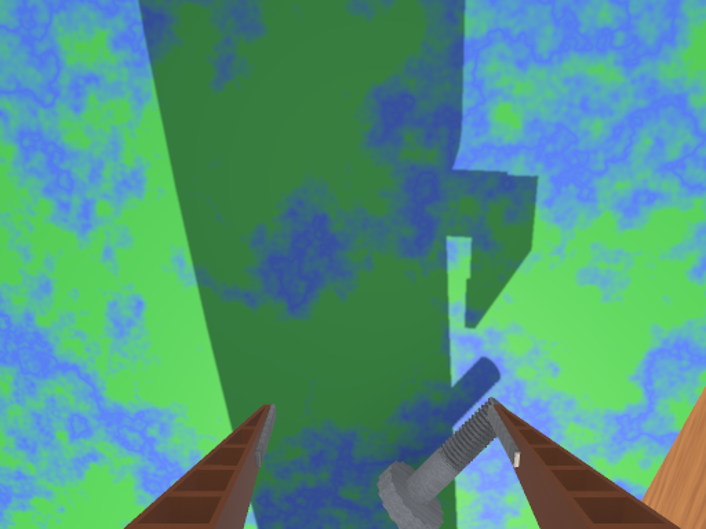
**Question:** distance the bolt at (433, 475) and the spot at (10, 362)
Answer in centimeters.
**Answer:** 19.2 cm

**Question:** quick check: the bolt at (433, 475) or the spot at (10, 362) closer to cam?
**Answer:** the bolt at (433, 475)

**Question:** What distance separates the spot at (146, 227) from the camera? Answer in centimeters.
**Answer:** 16.1 cm

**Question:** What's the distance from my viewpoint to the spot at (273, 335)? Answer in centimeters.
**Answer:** 16.7 cm

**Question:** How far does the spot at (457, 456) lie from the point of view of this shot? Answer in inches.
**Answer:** 6.0 in

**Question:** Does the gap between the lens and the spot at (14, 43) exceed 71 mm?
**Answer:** yes

